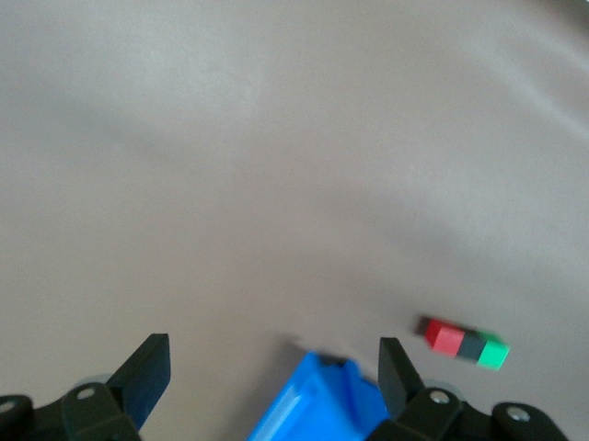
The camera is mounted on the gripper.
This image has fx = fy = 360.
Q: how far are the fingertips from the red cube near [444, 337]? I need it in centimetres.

38.9 centimetres

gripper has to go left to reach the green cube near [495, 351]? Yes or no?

no

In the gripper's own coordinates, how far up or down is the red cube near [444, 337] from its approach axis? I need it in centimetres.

down by 11.8 centimetres

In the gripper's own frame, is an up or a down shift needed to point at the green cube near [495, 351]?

down

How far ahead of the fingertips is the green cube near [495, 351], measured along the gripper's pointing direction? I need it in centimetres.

30.4 centimetres

